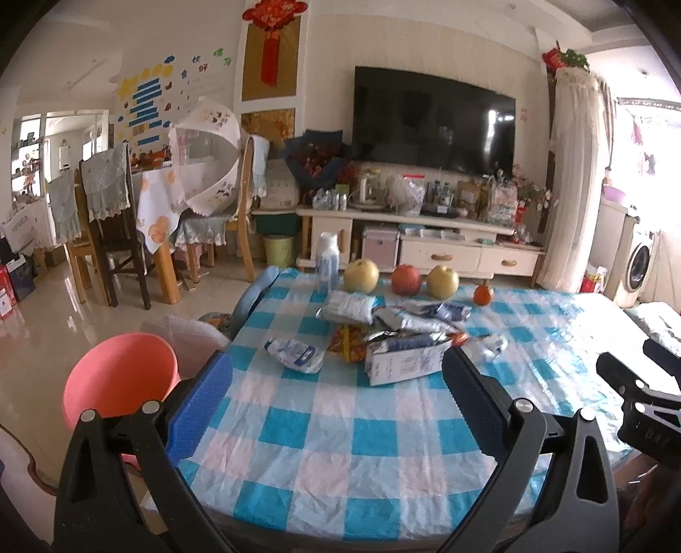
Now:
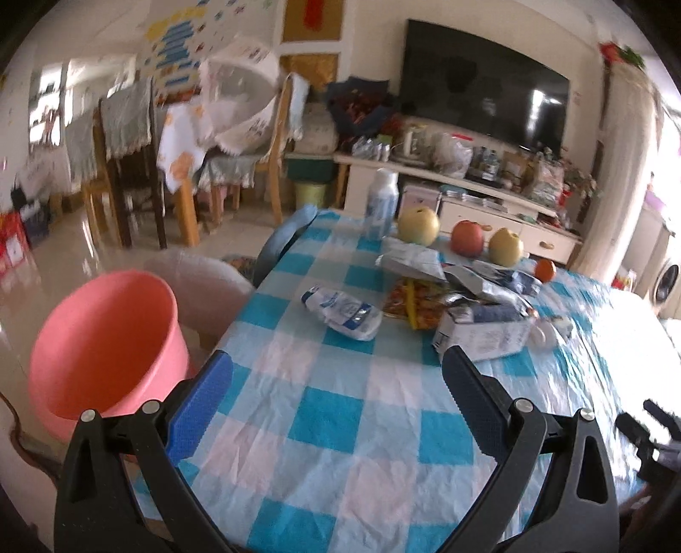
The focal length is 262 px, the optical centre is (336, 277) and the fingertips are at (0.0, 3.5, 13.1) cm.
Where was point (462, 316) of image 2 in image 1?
[378, 348]
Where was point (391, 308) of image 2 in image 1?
[333, 347]
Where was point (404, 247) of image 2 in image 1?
[340, 300]
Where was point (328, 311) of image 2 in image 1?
[283, 354]
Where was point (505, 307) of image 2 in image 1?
[421, 337]
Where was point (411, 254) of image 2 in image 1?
[345, 305]
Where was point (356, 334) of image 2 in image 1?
[303, 369]
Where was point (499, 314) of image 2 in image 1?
[413, 343]
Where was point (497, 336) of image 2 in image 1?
[416, 360]
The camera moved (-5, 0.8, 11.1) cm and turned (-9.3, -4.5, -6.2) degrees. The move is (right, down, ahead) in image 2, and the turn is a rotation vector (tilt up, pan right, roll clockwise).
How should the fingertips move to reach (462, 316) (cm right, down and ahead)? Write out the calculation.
Match in image 1: (378, 348)
Lens distortion: too large to triangulate
Depth by eye ≈ 24.2 cm
Right of the camera ≈ 12.8 cm
Down from the camera ≈ 3.9 cm
Offset = (right, down, depth) - fingertips = (12.8, 3.9, 24.2) - (0.0, 3.5, 13.1) = (12.8, 0.4, 11.1) cm
Between the fingers? no
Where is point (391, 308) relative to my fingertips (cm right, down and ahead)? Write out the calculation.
Match in image 1: (333, 347)
Lens distortion: small
Corrected for the turn = (333, 347) rotated by (9.3, 4.5, 6.2) degrees = (348, 303)
Shift in x = 348 - 391 = -43 px
Pixels from centre = 348 - 336 = 12 px
Depth = (focal length × move right - pixels from centre × move ahead) / shift = (262 × (-5) - 12 × 11.1) / (-43) = (-1310 - 133.2) / (-43) = -1443.2 / (-43) = 33.6 cm
Right of the camera ≈ 7.3 cm
Down from the camera ≈ 4.0 cm
Offset = (right, down, depth) - fingertips = (7.3, 4.0, 33.6) - (0.0, 3.5, 13.1) = (7.3, 0.5, 20.5) cm
Between the fingers? no
